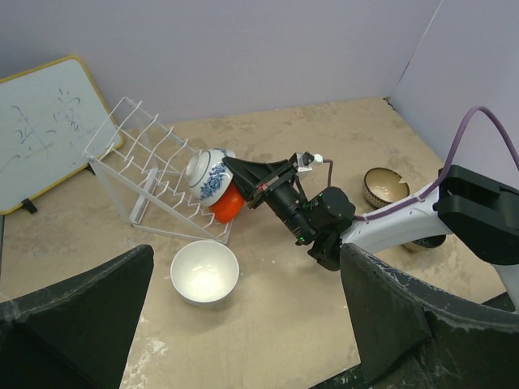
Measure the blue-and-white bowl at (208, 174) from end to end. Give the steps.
True size ≈ 10.4 cm
Endpoints: (205, 206), (211, 149)
Size in pixels = √((211 − 205)² + (206 − 149)²) = 57 px
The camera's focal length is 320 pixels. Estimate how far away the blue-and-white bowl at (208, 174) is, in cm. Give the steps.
Distance from the camera = focal length × true size ÷ size in pixels = 320 × 10.4 ÷ 57 = 58.4 cm
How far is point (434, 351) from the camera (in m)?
0.066
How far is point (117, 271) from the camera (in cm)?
11.4
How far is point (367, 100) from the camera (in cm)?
108.3
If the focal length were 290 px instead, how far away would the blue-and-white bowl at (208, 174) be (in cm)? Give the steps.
Distance from the camera = focal length × true size ÷ size in pixels = 290 × 10.4 ÷ 57 = 52.9 cm
